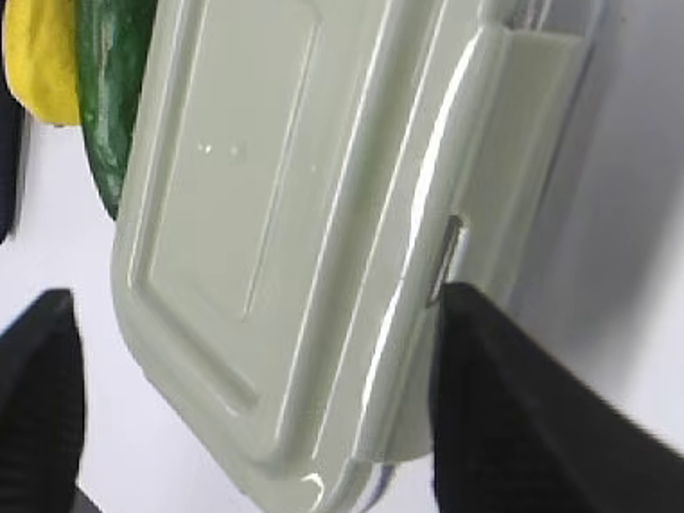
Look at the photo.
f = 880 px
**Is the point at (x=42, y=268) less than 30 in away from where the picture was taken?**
Yep.

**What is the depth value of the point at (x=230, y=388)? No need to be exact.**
Approximately 8 in.

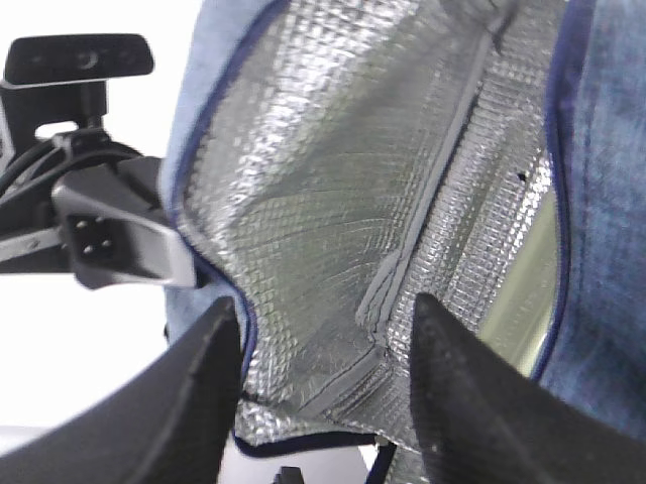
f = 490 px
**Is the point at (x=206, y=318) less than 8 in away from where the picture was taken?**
Yep.

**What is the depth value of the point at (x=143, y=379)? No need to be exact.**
Approximately 3 in.

